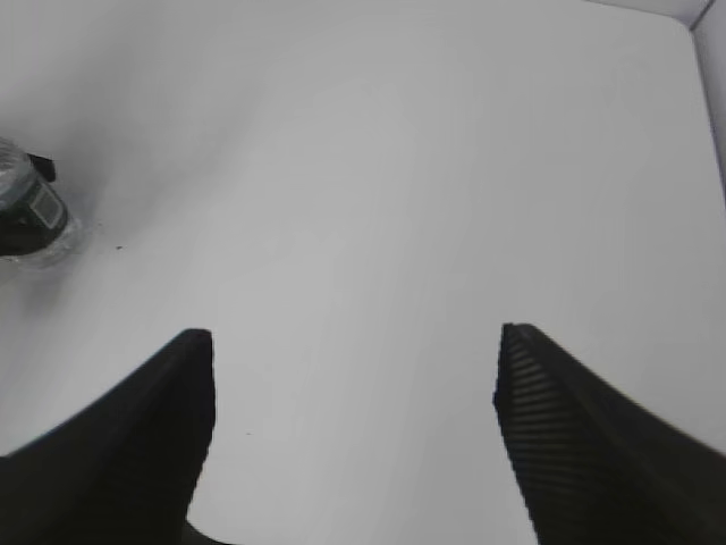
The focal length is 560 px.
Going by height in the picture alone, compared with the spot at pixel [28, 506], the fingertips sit higher.
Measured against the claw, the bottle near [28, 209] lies left.
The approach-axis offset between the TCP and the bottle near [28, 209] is 26.5 cm.
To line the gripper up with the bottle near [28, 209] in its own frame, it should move 22.0 cm left and 5.8 cm down.
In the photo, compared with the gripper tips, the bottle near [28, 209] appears higher.
